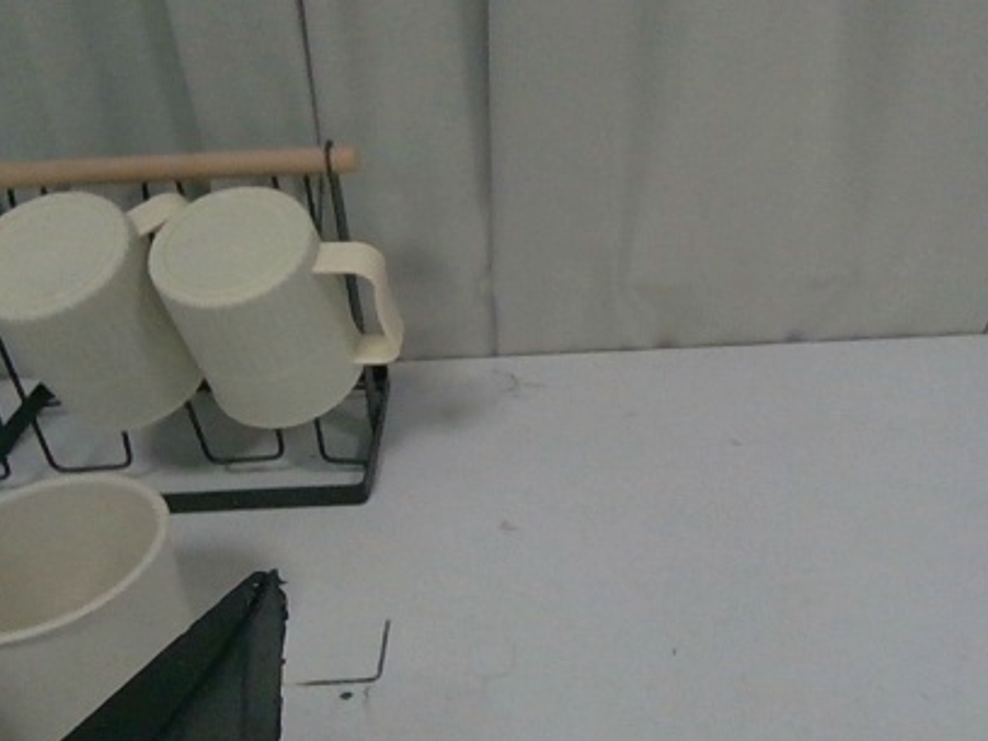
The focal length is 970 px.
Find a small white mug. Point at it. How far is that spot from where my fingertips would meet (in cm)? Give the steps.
Where the fingertips would meet: pixel (636, 577), depth ≈ 10.0 cm
Small white mug: pixel (56, 277), depth ≈ 41.5 cm
Ahead = object depth - fingertip depth = 41.5 - 10.0 = 31.5 cm
Right of the fingertips ≈ -22.6 cm
Down from the fingertips ≈ -5.9 cm
Straight-line distance = √(ahead² + right² + down²) = √(31.5² + (-22.6)² + (-5.9)²) = 39.2 cm
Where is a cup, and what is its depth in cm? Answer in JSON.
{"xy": [44, 596], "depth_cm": 41.0}
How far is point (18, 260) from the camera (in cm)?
42.2
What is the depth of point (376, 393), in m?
0.591
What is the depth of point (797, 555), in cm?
47.5
